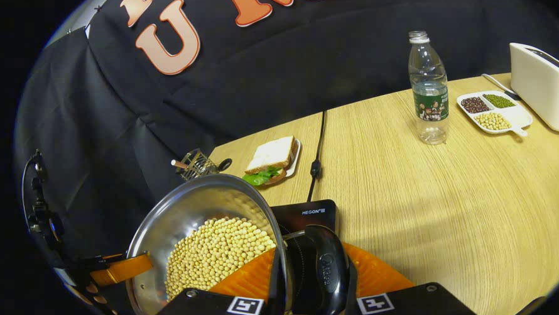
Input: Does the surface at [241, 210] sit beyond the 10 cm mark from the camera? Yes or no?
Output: yes
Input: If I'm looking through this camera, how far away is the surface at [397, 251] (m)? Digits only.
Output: 0.200
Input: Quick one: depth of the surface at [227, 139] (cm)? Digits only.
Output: 83.9
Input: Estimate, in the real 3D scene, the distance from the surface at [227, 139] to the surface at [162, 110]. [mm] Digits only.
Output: 353
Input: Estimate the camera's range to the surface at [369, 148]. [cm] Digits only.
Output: 37.2
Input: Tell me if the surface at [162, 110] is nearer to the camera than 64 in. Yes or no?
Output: yes
